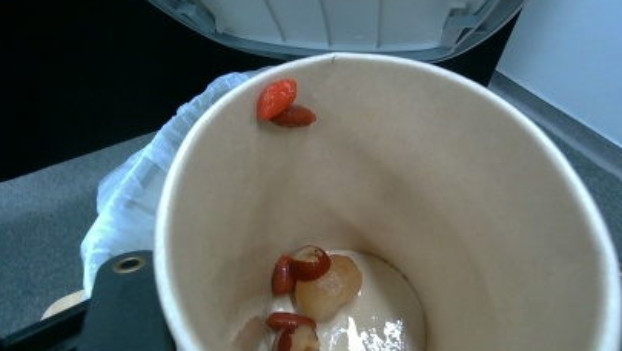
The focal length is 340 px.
> Compute the depth of pixel (79, 55) in camera coordinates.
Approx. 903 mm.
> Compute the depth of the cup @ (452, 181) in camera coordinates.
Approx. 98 mm.
> Compute the depth of pixel (572, 129) in camera coordinates.
Approx. 1340 mm.
> Compute the depth of pixel (544, 304) in camera coordinates.
Approx. 68 mm.
> Compute the depth of pixel (108, 253) in camera coordinates.
Approx. 157 mm.
> Compute the depth of pixel (240, 26) in camera coordinates.
Approx. 221 mm.
> I want to know how far pixel (105, 152) is from the camera.
Approx. 1442 mm.
> Estimate the real-world distance between the cup @ (452, 181) and pixel (57, 186).
Approx. 1618 mm.
